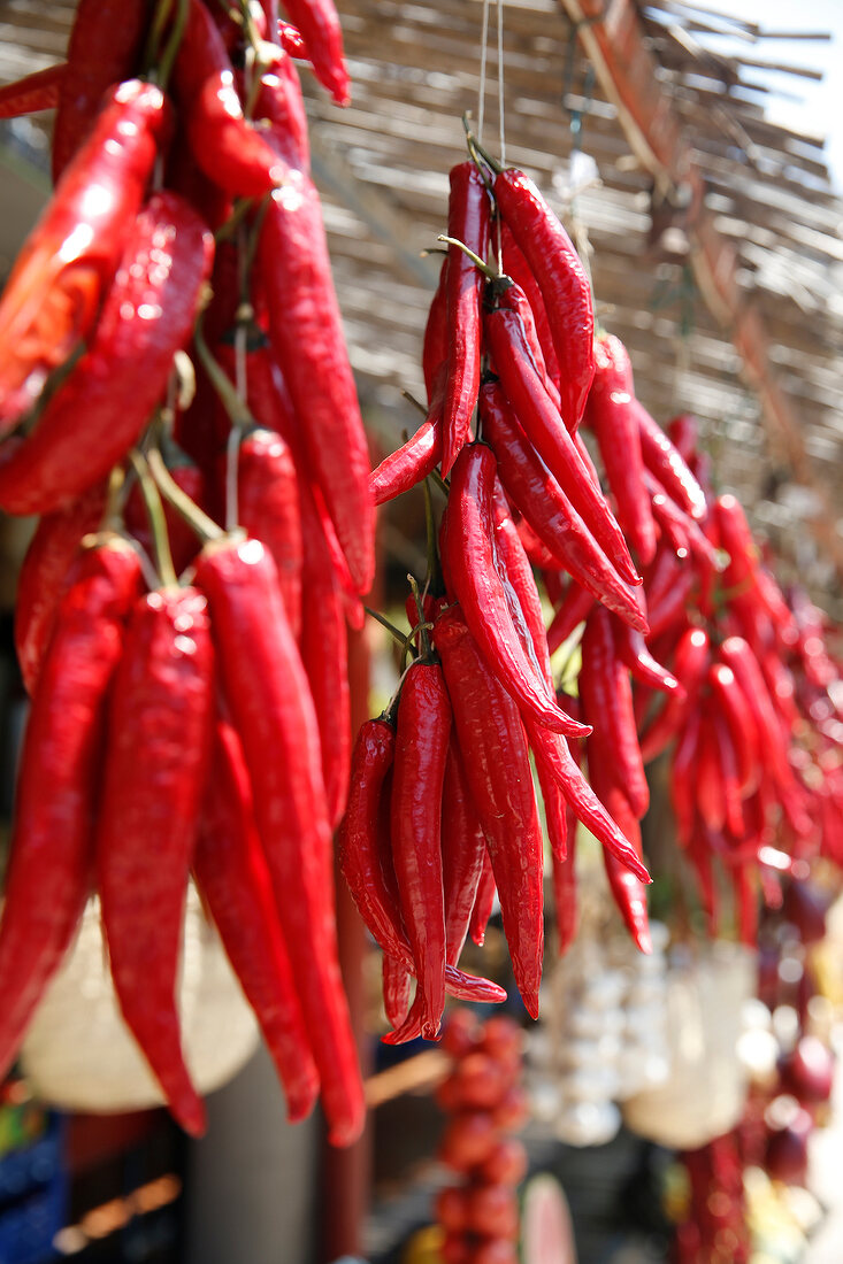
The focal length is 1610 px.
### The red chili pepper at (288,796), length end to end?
Maybe 13.8 cm.

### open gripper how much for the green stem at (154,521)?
Around 0.4 cm across.

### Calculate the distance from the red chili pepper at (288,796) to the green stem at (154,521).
Close to 6.9 cm.

